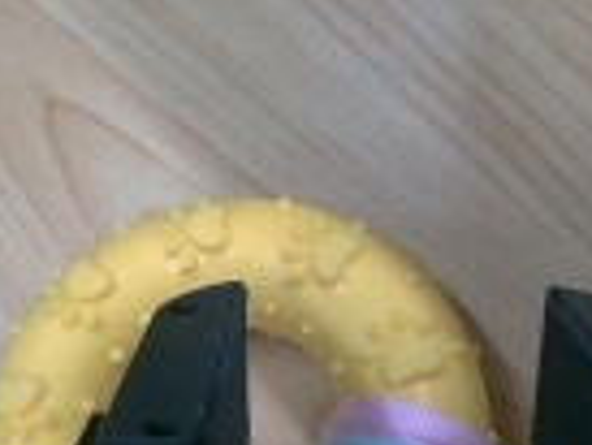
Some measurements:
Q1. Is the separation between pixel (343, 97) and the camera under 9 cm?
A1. No

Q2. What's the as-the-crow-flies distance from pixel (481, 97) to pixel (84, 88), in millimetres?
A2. 70

